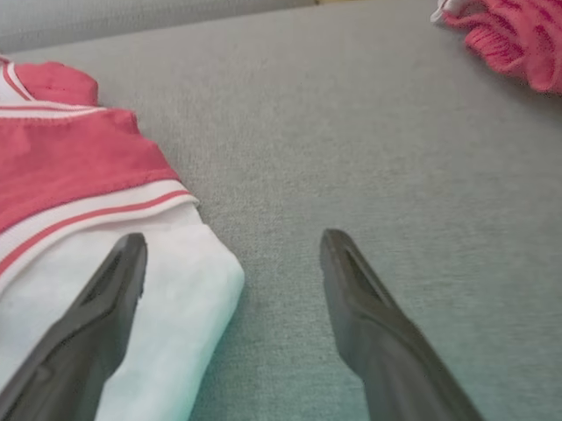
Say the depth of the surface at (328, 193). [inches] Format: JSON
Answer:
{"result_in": 8.0}
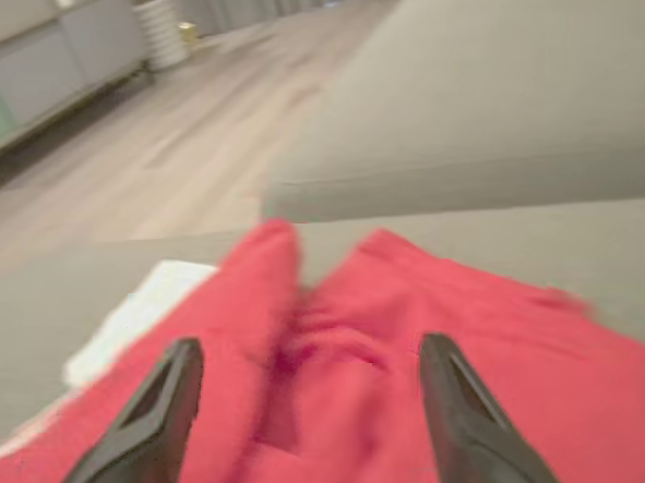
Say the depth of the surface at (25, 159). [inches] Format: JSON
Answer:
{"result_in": 100.6}
